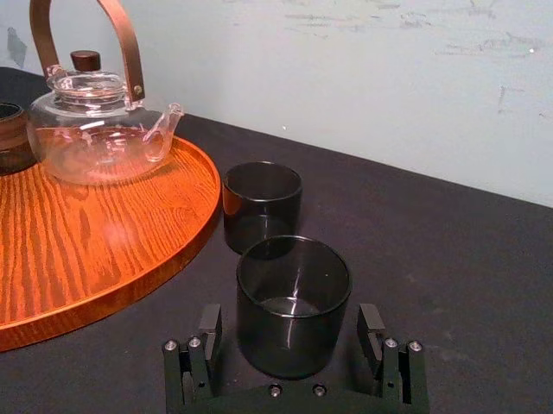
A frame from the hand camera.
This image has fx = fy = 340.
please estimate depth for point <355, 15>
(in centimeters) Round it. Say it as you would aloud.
forty centimetres

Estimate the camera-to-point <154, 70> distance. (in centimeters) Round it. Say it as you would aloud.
fifty-seven centimetres

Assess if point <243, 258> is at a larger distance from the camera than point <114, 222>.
no

